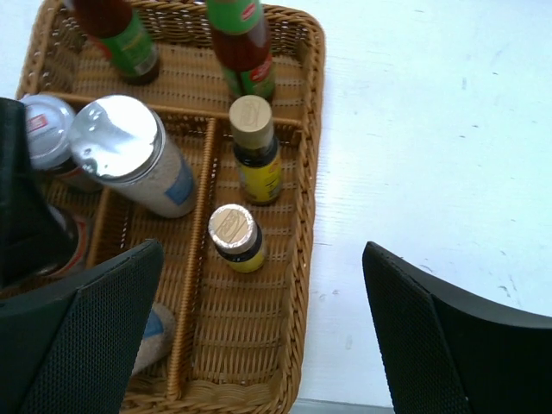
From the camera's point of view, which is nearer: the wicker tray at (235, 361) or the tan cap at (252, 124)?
The tan cap
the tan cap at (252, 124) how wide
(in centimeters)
3 cm
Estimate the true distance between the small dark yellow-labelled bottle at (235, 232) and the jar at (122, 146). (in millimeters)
93 mm
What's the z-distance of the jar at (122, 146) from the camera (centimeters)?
22 cm
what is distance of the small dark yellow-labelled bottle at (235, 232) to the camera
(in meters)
0.20 m
